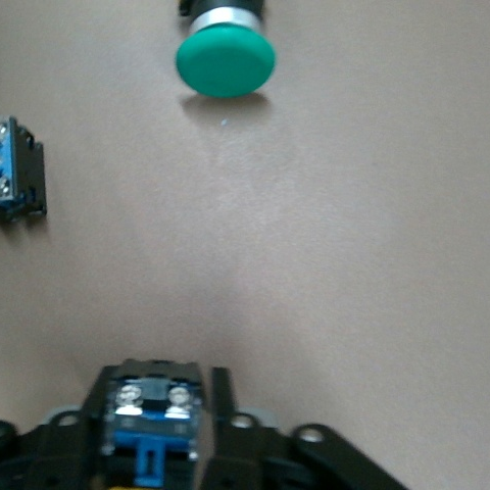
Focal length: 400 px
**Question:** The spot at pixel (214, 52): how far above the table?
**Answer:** Its height is 1.3 inches.

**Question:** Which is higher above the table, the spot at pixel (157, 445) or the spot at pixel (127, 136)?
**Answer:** The spot at pixel (157, 445) is higher.

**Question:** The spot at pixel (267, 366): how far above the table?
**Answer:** It's 0.0 inches up.

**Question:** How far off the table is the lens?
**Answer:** It's 6.6 inches up.

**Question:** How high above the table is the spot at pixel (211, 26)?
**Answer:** Its height is 1.3 inches.

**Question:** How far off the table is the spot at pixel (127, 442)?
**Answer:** It's 1.8 inches up.

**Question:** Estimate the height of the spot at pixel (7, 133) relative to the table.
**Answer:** Its height is 1.1 inches.

